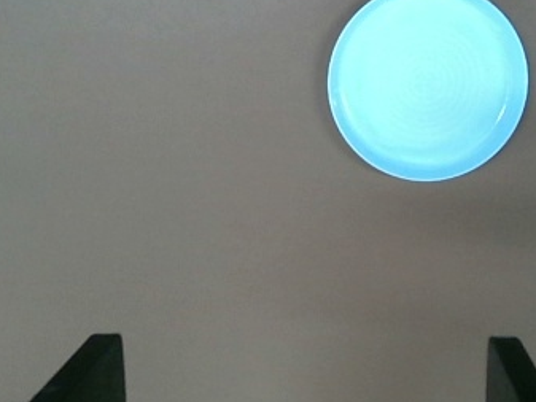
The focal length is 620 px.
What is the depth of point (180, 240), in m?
0.63
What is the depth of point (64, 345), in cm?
64.9
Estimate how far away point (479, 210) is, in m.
0.61
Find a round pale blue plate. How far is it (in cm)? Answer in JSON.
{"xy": [428, 75], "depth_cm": 58.8}
